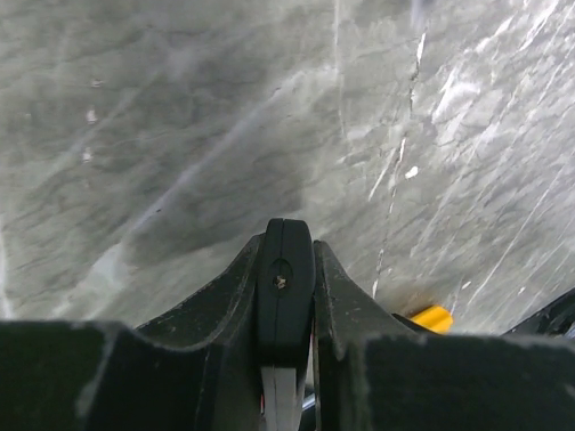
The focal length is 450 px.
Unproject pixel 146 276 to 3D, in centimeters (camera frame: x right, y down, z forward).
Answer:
(-4.5, 2.0, 14.7)

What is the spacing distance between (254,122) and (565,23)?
0.145m

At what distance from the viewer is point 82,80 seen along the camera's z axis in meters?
0.101

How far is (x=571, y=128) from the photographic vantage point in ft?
0.777

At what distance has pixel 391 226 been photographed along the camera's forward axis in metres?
0.203

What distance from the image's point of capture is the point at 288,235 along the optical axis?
11.6 centimetres

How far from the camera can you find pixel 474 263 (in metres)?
0.279

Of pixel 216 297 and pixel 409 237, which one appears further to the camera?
pixel 409 237

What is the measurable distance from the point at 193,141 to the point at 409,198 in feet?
0.355

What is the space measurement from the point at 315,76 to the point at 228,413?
9.6 centimetres

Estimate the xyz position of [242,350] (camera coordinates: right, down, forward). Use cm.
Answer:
(-0.8, 2.4, 8.2)

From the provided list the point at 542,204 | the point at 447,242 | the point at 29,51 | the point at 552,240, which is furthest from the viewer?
the point at 552,240

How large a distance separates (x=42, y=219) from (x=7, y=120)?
1.12 inches

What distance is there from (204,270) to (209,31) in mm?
82

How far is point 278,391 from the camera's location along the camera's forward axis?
0.373 ft

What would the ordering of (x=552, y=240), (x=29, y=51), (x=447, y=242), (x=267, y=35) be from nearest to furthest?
(x=29, y=51) → (x=267, y=35) → (x=447, y=242) → (x=552, y=240)

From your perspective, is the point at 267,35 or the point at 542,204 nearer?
the point at 267,35

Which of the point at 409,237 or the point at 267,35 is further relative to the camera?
the point at 409,237

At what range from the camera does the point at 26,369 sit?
3.4 cm

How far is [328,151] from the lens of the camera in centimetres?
15.3

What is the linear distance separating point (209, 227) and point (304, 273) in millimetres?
51

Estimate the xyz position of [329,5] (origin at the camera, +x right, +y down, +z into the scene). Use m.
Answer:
(0.011, -0.058, 0.119)

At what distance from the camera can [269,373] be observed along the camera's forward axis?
10.5cm
